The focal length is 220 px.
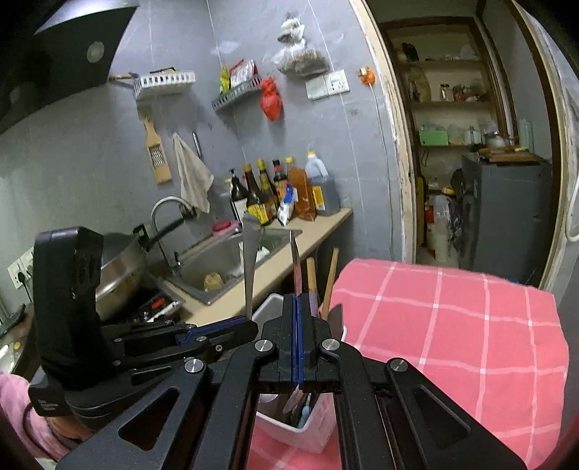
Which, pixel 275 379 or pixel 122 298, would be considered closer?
pixel 275 379

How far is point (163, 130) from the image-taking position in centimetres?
72.3

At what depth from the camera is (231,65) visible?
0.82m

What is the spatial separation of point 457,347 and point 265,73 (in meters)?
1.10

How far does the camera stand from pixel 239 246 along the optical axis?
856mm

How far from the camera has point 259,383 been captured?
6.7cm

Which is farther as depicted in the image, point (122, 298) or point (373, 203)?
point (373, 203)

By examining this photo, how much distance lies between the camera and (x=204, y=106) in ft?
2.78

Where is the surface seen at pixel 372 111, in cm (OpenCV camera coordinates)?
(28.2, -45.6, 62.9)

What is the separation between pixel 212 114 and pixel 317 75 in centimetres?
52.8

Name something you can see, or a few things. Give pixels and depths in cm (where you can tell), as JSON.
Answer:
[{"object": "metal spoon", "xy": [295, 268]}, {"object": "wok", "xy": [119, 271], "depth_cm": 37.9}]

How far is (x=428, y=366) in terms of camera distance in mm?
231

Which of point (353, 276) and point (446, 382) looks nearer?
point (446, 382)

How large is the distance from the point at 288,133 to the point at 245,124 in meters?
0.27

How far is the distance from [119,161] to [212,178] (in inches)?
16.05

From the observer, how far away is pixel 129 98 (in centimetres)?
56.2

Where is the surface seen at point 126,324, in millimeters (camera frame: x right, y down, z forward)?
(-138, 68, 141)

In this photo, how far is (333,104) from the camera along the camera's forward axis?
694 millimetres
